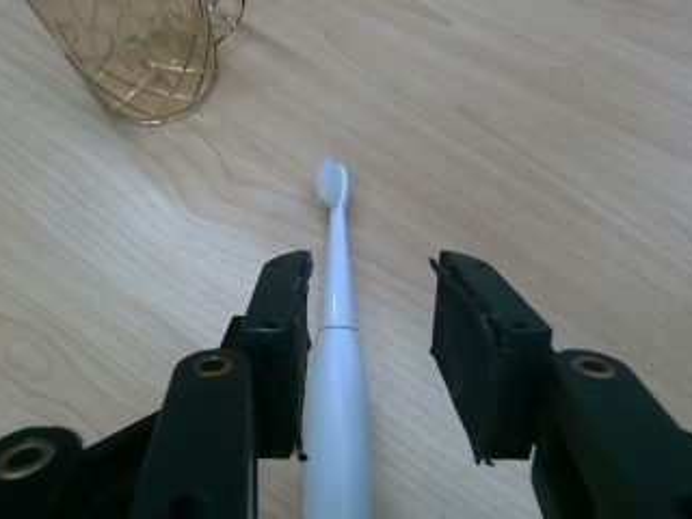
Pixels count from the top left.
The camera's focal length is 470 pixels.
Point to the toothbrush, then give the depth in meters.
(338, 357), 0.190 m
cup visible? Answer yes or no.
Yes
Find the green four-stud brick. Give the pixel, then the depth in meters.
Not found
